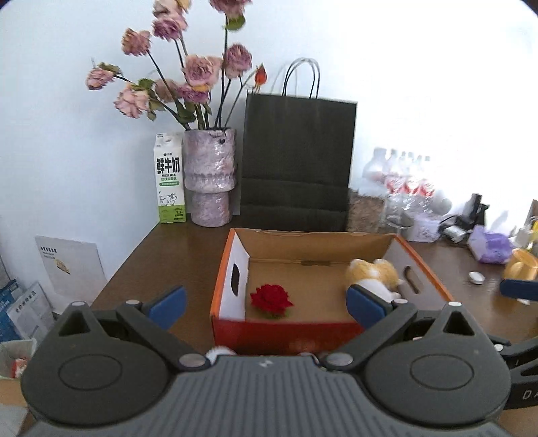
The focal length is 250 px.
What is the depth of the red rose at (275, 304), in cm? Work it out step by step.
Real size ≈ 5.7 cm
Opposite edges: (258, 287), (285, 314)
Size in the image = √((285 - 258)² + (314 - 287)²) = 38 px
Depth = focal length × real size / size in the image = 250 × 5.7 / 38 = 37.5 cm
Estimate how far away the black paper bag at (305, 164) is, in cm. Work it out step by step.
Real size ≈ 25.2 cm
Opposite edges: (241, 159), (350, 168)
Size in the image = √((350 - 241)² + (168 - 159)²) = 109 px
Depth = focal length × real size / size in the image = 250 × 25.2 / 109 = 57.8 cm
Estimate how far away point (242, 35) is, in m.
0.521
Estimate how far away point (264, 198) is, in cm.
59.5
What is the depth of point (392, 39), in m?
0.499
